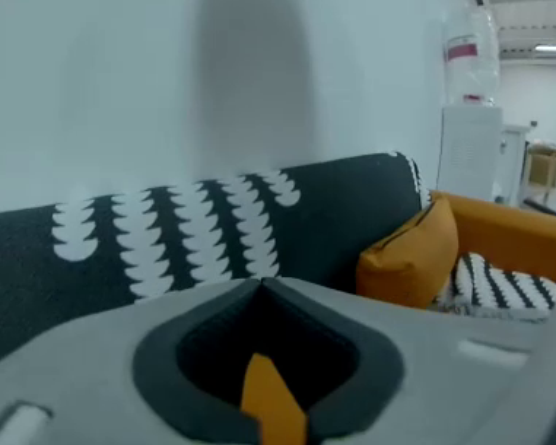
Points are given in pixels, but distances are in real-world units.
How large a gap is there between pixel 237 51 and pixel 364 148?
37.1 cm

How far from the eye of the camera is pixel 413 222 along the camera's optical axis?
0.430 m

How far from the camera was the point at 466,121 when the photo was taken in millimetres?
773

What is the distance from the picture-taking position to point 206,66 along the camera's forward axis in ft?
0.769

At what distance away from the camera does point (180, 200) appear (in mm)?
235

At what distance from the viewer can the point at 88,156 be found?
0.633 feet

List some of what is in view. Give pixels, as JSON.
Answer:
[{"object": "red label", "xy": [463, 48]}]

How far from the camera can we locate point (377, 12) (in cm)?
39.6

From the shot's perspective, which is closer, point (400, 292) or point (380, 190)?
point (400, 292)

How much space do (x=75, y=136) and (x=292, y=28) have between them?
370mm

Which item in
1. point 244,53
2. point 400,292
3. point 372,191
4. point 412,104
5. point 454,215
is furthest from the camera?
point 412,104

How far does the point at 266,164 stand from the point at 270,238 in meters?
0.126

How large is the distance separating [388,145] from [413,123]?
0.688 feet

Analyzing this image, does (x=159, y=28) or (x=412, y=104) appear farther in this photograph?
(x=412, y=104)

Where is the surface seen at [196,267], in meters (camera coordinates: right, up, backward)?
(-0.088, -0.052, -0.235)

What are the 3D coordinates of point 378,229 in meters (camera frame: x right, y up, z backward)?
(0.203, -0.019, -0.432)

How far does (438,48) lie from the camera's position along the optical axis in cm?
70.0

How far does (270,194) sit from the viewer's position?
0.297 m
